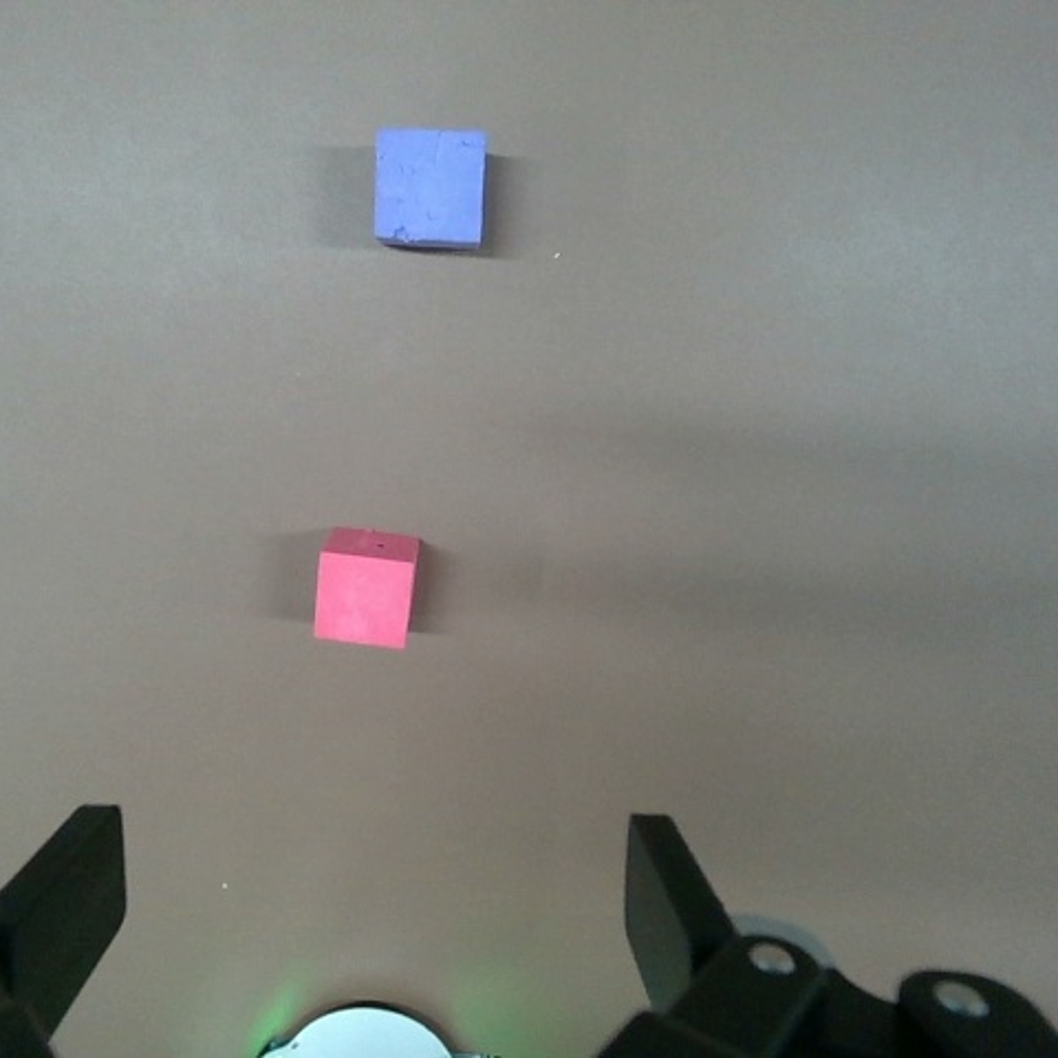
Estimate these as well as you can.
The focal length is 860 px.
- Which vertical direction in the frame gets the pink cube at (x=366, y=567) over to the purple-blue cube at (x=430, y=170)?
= up
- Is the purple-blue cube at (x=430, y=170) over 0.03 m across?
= Yes.
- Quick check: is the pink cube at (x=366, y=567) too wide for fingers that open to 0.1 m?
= No.
